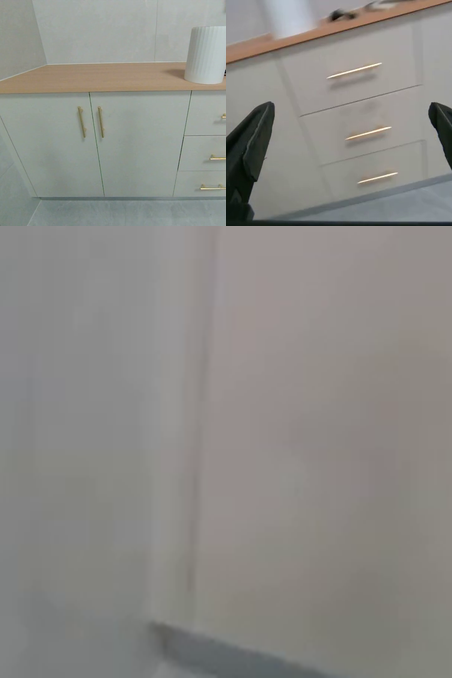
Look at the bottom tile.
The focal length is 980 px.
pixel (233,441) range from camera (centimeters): 81
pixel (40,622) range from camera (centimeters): 72
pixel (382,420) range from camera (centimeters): 76
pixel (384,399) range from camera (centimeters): 75
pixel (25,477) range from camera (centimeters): 64
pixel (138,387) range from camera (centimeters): 78
